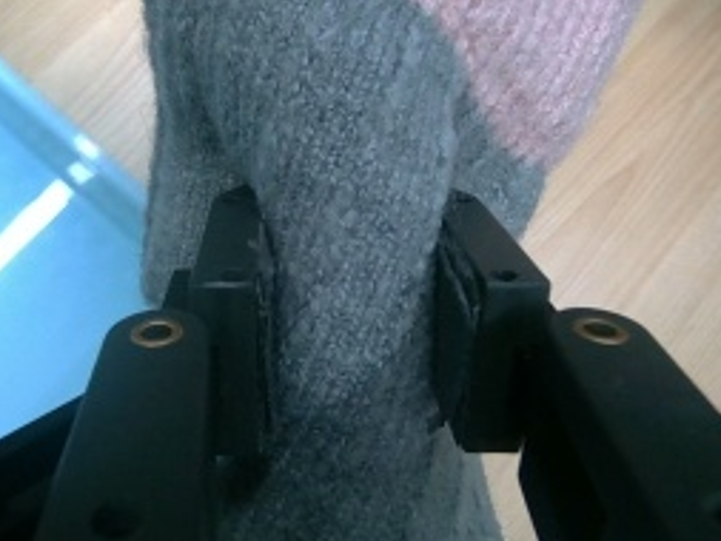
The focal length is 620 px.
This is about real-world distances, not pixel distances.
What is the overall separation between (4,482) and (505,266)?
0.065 m

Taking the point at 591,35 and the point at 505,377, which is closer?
the point at 505,377

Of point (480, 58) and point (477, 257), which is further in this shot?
point (480, 58)

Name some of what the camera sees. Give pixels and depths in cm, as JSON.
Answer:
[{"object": "sock", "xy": [343, 163], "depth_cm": 9.0}]

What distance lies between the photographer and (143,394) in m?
0.063

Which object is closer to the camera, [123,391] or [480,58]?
[123,391]

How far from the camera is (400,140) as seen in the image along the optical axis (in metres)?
0.091

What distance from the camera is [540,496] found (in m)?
0.079

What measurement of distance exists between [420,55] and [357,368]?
0.049 meters

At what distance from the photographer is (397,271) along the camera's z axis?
91mm

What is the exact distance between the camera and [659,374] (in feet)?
0.235

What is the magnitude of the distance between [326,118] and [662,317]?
0.267 meters

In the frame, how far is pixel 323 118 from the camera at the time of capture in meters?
0.090

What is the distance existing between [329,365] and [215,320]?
0.020 meters

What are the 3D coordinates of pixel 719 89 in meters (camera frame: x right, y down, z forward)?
(0.185, -0.094, 0.335)

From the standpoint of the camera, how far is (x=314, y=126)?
90 millimetres

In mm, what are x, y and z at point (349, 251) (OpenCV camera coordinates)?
(-2, -3, 90)

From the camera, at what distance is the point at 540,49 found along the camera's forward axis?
11.5 centimetres
